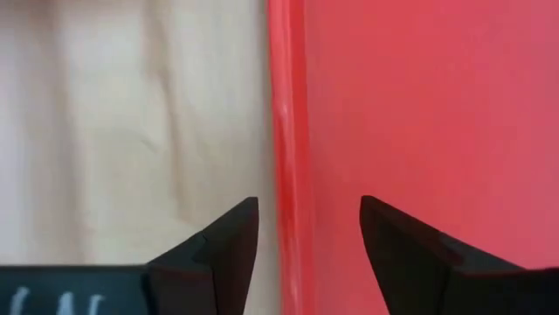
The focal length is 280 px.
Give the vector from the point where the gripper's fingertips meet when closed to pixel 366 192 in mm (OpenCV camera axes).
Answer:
(35, 0, 42)

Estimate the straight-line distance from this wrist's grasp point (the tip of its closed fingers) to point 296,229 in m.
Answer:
0.04

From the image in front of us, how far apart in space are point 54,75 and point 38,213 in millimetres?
70

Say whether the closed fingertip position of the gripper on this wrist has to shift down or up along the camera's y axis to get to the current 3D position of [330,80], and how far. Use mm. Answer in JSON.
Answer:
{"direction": "up", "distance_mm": 59}

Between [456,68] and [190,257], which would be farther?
[456,68]

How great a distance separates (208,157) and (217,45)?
0.06 meters

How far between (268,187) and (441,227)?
97 mm

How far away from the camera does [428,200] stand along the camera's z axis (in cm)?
15.2

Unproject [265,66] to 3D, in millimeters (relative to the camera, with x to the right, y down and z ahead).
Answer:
(-9, -50, 151)

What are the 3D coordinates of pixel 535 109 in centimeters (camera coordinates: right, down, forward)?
(13.5, -2.6, 14.8)

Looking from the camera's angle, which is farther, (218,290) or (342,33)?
(342,33)

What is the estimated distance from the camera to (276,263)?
0.507 ft

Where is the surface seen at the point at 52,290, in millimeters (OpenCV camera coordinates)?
(-29, 17, 35)

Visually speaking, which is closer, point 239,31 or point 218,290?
point 218,290

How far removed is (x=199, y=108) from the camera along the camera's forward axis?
0.15 meters

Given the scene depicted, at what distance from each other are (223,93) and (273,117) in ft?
0.10

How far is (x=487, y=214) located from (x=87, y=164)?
0.701 ft

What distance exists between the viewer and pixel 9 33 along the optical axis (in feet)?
0.43

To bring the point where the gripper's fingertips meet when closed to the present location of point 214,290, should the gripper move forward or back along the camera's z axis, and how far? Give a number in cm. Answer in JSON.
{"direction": "back", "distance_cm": 5.0}

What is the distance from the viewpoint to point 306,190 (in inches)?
5.81

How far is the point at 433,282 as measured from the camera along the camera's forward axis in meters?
0.06

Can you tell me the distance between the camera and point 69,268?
0.115 ft

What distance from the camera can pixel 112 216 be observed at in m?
0.14

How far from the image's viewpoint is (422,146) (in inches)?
5.88

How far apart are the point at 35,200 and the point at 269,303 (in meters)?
0.13
